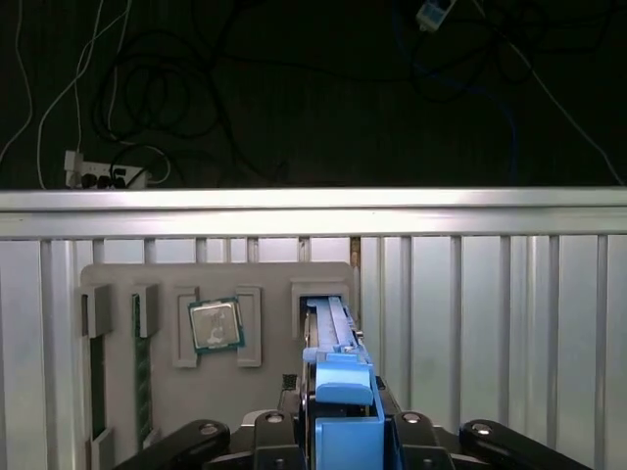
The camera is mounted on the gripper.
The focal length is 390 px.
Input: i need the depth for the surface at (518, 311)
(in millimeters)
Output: 310 mm
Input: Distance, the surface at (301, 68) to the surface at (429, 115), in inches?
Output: 15.7 in
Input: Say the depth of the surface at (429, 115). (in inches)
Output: 44.7 in
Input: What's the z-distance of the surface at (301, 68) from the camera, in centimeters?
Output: 111.8 cm
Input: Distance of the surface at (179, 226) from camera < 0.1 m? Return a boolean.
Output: False
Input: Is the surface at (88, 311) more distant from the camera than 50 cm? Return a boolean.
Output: False
